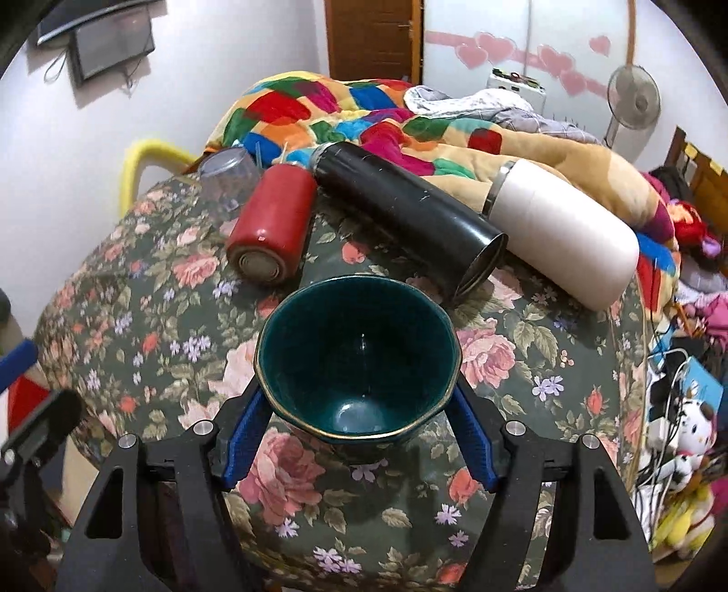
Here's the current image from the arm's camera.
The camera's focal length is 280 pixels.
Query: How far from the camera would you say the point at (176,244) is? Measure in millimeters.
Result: 284 millimeters
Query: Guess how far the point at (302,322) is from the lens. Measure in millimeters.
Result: 117 millimeters
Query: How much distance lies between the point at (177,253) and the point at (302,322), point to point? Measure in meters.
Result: 0.248 meters
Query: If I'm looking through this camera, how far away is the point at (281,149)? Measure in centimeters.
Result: 53.2 centimeters
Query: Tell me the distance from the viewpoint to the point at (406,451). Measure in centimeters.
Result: 15.0 centimeters
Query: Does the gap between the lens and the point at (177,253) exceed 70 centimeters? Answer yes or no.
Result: No
